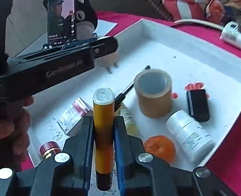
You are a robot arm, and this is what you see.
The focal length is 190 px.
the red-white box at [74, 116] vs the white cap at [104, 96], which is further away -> the red-white box
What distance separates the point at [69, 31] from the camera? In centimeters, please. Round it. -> 37 centimeters
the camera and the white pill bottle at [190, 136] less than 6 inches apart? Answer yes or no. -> no
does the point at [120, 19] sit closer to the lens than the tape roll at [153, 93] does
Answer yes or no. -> no
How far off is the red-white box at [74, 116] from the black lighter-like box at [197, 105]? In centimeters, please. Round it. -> 16 centimeters
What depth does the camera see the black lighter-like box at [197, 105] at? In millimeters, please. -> 237 millimeters
